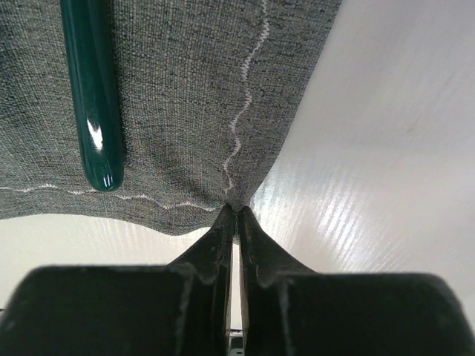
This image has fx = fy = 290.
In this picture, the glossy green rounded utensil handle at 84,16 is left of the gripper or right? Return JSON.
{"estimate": "left"}
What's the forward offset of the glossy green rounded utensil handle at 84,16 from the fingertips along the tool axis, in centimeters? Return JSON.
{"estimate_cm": 0.9}
